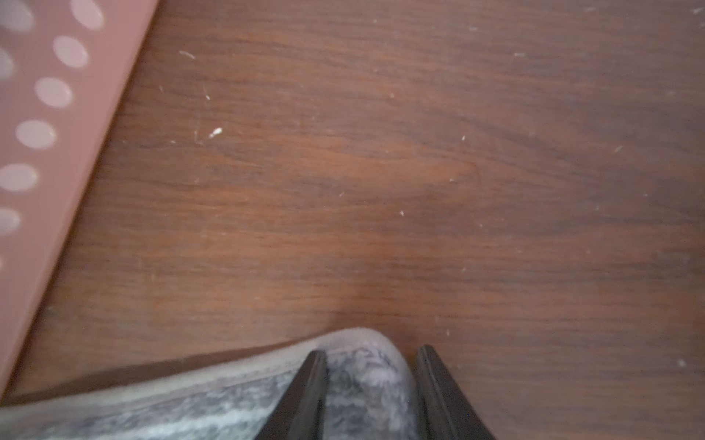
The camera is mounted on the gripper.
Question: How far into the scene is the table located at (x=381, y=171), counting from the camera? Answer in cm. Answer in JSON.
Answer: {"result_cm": 11}

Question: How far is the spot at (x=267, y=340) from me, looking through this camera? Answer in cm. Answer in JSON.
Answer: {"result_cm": 11}

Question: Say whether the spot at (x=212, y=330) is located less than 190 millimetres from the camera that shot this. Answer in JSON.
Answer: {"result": true}

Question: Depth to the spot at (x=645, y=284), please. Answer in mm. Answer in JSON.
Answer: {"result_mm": 102}

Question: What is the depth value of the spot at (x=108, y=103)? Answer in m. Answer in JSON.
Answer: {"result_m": 0.10}

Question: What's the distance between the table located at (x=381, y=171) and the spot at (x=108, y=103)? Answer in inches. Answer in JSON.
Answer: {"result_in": 5}

